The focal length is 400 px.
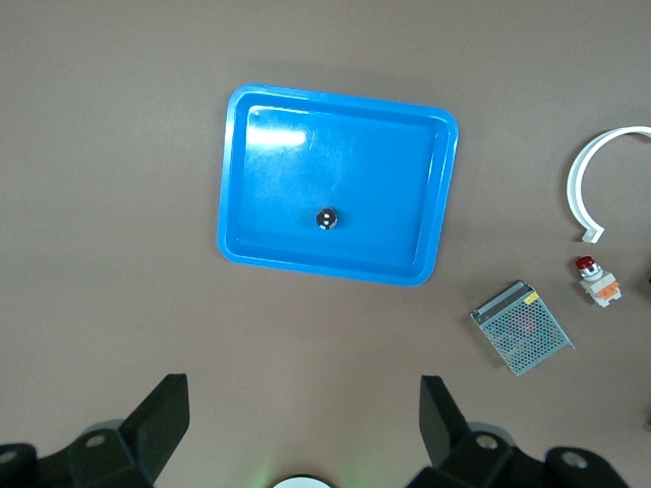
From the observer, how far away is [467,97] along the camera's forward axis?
22.87 inches

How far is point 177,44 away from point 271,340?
0.481m

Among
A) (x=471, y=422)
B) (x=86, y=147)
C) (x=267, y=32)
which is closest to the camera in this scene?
(x=267, y=32)

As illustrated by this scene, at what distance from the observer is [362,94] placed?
584mm

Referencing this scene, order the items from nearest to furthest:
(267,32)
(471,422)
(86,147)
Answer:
(267,32), (86,147), (471,422)

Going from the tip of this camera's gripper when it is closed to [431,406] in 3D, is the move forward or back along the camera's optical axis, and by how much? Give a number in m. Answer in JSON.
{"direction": "back", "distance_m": 0.033}

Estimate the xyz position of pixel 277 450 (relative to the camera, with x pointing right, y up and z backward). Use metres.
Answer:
(-0.093, -0.366, -0.708)

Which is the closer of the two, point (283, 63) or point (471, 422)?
point (283, 63)

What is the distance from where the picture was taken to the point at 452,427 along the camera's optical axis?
0.115 m

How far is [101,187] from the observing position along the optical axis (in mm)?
621

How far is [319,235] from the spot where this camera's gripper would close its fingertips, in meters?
0.470

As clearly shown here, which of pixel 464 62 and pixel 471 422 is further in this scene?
pixel 471 422

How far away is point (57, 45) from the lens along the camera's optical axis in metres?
0.580

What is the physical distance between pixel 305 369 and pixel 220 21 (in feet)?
1.839

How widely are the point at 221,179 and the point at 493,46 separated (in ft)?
1.475

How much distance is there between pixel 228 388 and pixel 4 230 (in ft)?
1.479

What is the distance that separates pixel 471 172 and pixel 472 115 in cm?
8.4

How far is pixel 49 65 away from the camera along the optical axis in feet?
1.923

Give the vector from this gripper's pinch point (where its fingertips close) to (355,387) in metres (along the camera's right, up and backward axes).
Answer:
(0.056, -0.179, -0.515)

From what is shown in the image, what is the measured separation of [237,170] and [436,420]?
1.750 feet

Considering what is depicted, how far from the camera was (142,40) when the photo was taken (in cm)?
57.6

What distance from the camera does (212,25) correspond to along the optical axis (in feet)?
1.872

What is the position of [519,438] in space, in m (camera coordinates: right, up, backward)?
(0.337, -0.337, -0.692)

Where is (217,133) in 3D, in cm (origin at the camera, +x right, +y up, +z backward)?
(-17.0, 17.5, -60.1)

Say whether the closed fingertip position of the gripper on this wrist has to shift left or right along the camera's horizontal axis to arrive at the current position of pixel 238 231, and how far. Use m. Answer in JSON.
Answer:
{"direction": "left", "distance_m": 0.133}

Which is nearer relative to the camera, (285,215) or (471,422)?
(285,215)

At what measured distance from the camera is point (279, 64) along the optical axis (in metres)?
0.579
